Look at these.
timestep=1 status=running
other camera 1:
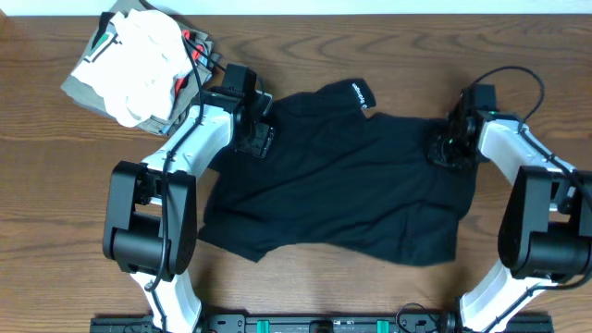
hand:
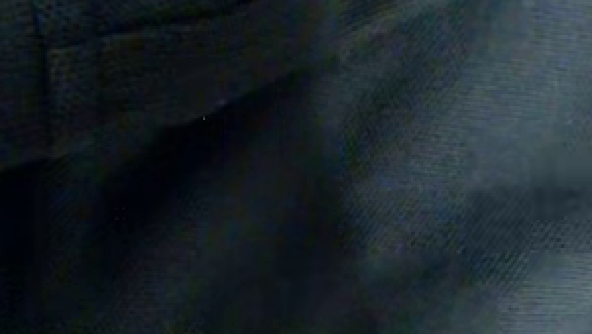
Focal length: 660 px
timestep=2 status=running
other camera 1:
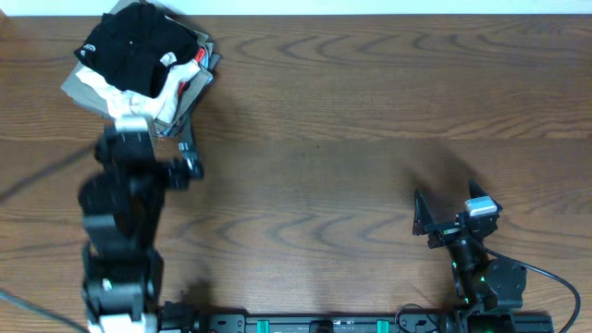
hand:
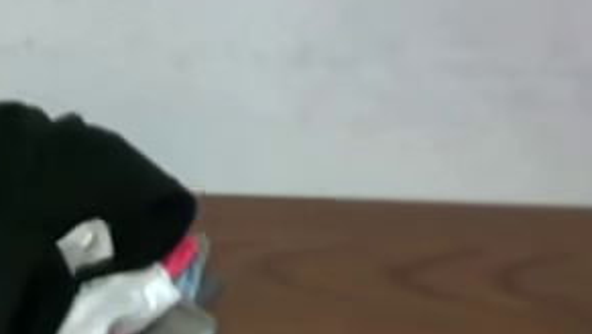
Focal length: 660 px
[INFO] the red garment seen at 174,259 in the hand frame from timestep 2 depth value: 42.5 cm.
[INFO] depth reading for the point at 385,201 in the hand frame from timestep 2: 65.9 cm.
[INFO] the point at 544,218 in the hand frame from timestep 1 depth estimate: 12.0 cm.
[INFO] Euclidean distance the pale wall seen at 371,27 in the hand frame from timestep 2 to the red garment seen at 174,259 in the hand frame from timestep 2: 25.7 cm.
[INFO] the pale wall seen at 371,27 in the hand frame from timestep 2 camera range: 55.7 cm.
